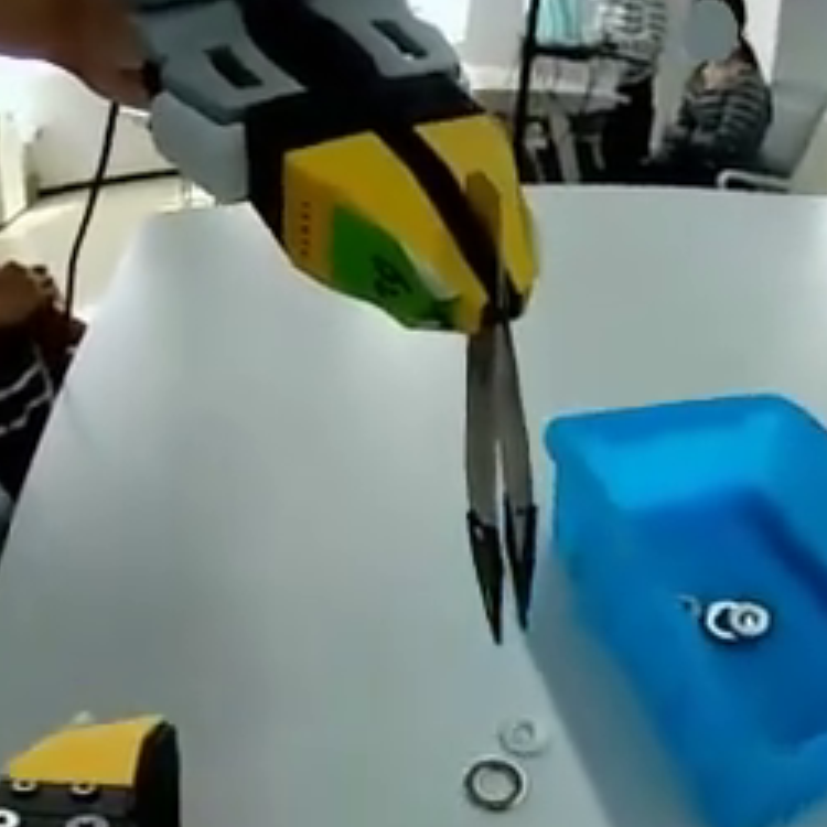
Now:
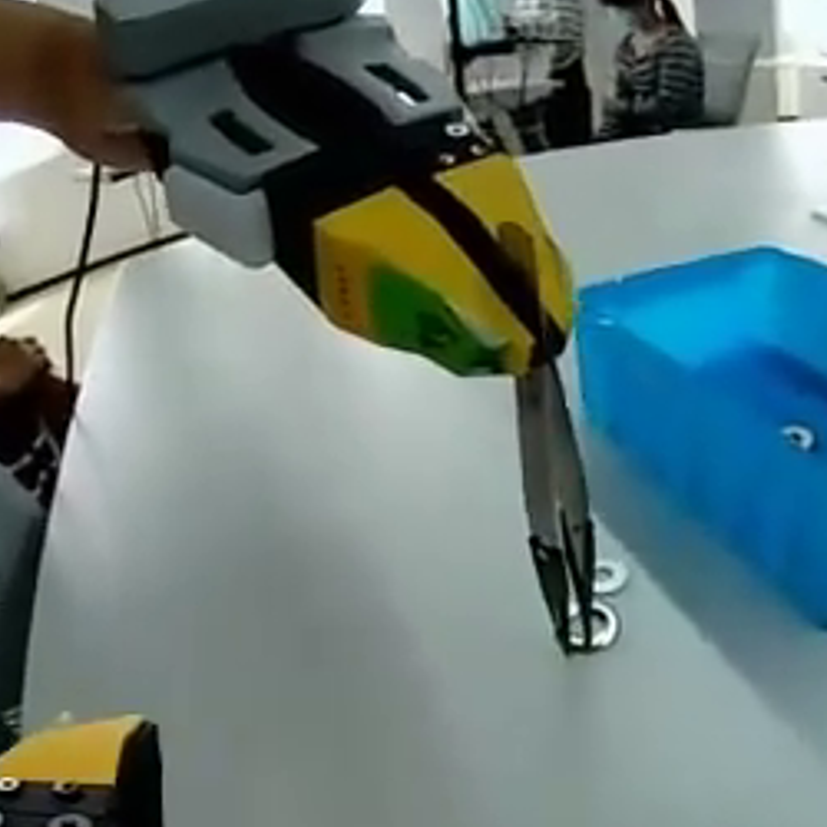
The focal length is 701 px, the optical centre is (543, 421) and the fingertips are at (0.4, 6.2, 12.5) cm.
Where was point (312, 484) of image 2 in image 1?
[278, 495]
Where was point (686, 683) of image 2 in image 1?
out of view
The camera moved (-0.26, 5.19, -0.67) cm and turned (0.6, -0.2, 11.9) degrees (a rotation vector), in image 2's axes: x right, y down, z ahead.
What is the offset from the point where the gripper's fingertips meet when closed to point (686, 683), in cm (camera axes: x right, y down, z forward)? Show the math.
Same point in image 1: out of view, so can't triangulate
Depth ≈ 17.6 cm
Right of the camera ≈ 3.8 cm
Down from the camera ≈ 7.0 cm
Offset = (right, down, depth) - fingertips = (3.8, 7.0, 17.6) - (0.4, 6.2, 12.5) = (3.4, 0.8, 5.1) cm
Would closing now pinch that exact spot? no
